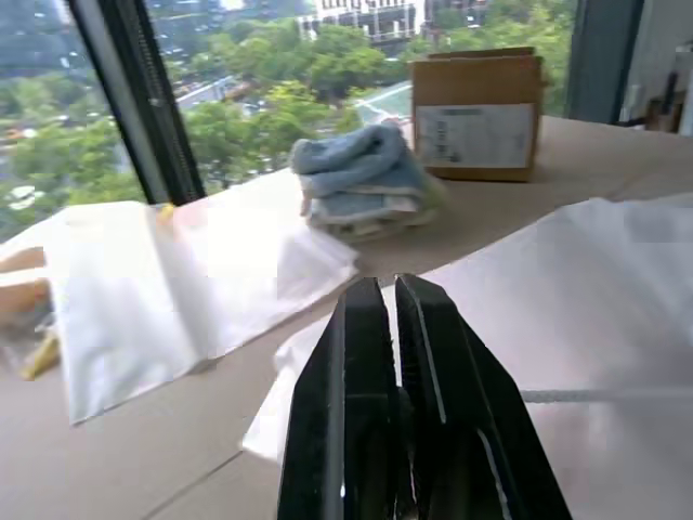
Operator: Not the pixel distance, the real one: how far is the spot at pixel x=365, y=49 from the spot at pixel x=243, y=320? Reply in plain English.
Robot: It's about 33.4 inches.
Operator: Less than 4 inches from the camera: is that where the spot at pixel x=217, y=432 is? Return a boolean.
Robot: False
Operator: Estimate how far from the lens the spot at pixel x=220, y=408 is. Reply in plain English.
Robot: It's 10.3 inches away.
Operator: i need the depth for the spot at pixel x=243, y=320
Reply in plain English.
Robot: It's 12.7 inches away.
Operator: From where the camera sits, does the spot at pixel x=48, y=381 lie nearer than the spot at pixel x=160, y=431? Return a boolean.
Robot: False
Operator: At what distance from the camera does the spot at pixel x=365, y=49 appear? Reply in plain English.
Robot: 38.3 inches.
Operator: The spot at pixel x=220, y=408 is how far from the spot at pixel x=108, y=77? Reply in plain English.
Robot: They're about 27.4 inches apart.
